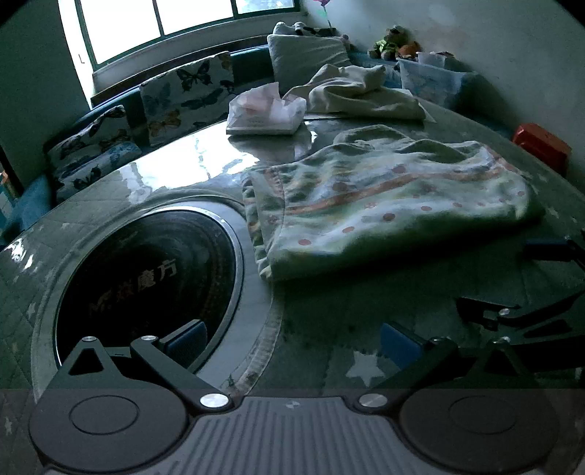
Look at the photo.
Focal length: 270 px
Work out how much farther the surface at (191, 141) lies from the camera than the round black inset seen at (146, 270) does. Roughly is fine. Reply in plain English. Relative to the round black inset seen at (146, 270), the surface at (191, 141) is further back by 19 centimeters.
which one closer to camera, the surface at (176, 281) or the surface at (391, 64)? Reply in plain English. Looking at the surface at (176, 281) and the surface at (391, 64), what sits nearer the lens is the surface at (176, 281).
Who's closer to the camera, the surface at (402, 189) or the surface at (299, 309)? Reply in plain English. Of the surface at (402, 189) and the surface at (299, 309), nearest the camera position is the surface at (299, 309).
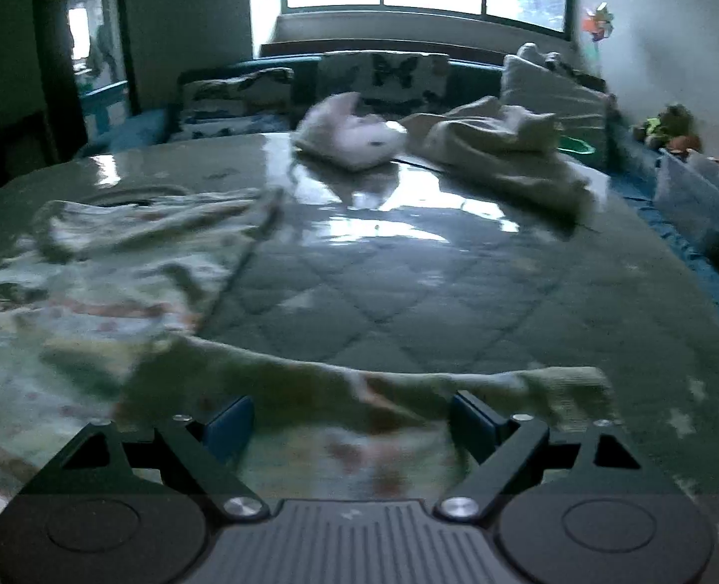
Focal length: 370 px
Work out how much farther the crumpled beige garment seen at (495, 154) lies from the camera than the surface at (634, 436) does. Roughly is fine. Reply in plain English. Relative to the surface at (634, 436), the crumpled beige garment seen at (495, 154) is further back by 23 centimeters.
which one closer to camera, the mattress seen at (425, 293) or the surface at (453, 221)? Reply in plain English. Looking at the mattress seen at (425, 293) and the surface at (453, 221), what sits nearer the lens is the mattress seen at (425, 293).
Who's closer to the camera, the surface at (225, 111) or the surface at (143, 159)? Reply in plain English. Of the surface at (225, 111) and the surface at (143, 159), nearest the camera position is the surface at (143, 159).
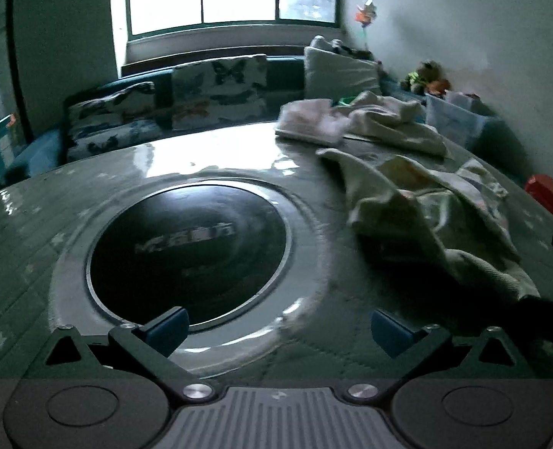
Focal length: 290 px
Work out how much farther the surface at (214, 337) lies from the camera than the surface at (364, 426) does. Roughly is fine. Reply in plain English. Relative to the surface at (364, 426), the surface at (214, 337) is further back by 16 centimeters.
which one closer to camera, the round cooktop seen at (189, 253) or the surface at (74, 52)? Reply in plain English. Looking at the round cooktop seen at (189, 253) and the surface at (74, 52), what sits nearer the lens is the round cooktop seen at (189, 253).
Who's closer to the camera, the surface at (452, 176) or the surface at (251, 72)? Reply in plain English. Of the surface at (452, 176) and the surface at (251, 72), nearest the camera position is the surface at (452, 176).
